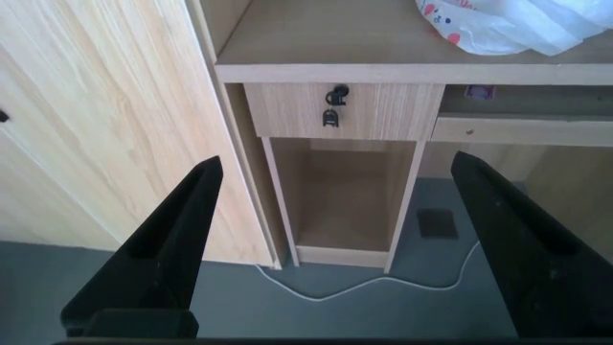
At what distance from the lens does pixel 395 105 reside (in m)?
0.44

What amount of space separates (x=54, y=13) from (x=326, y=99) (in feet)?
1.13

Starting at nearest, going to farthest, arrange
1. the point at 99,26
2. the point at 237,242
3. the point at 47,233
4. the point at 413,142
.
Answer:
1. the point at 99,26
2. the point at 413,142
3. the point at 237,242
4. the point at 47,233

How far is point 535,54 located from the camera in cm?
37.2

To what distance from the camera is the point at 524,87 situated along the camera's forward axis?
0.46 meters

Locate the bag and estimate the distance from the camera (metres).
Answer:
(517, 23), 0.331 metres

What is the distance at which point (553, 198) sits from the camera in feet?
2.83

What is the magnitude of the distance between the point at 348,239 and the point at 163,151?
49.0 centimetres

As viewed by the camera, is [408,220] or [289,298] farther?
[408,220]

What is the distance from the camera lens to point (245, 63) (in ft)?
1.33

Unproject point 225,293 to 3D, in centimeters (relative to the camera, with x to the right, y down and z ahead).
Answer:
(-21.9, 30.5, 83.7)

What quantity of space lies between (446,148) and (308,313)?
2.007 feet

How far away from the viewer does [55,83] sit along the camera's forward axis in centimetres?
45.3

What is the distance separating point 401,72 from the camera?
38.8 cm

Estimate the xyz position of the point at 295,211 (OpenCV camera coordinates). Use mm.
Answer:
(-30, 79, 764)

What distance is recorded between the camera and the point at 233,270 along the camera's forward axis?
0.87 meters

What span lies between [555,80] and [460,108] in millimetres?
110

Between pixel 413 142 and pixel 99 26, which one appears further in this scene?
pixel 413 142
